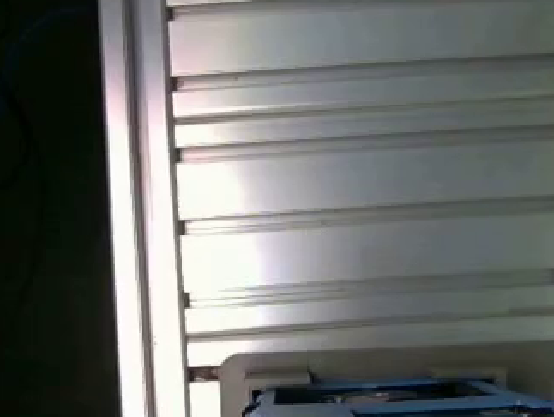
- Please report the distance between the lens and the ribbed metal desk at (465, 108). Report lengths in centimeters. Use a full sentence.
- The ribbed metal desk at (465, 108) lies at roughly 37.7 centimeters from the camera.
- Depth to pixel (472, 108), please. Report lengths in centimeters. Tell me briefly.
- From the lens, pixel (472, 108) is about 37.7 centimeters away.
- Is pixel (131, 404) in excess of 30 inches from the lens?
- No.
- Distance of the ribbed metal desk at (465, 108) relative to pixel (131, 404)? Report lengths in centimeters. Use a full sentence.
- The segment joining pixel (131, 404) and the ribbed metal desk at (465, 108) has a length of 24.3 centimeters.
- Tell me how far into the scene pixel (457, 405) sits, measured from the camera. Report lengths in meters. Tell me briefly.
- The depth of pixel (457, 405) is 0.239 meters.
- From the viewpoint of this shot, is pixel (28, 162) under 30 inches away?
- No.
